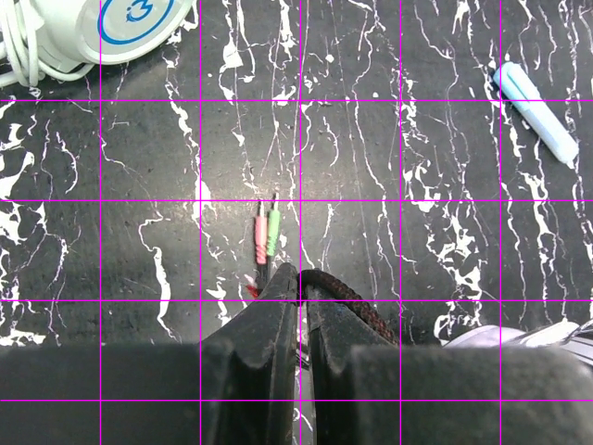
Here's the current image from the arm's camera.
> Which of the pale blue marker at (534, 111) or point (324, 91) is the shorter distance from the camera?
point (324, 91)
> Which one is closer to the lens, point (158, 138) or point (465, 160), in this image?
point (158, 138)
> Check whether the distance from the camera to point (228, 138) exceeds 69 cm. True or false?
false
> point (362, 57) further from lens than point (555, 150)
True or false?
false
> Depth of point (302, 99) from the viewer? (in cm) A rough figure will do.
32 cm
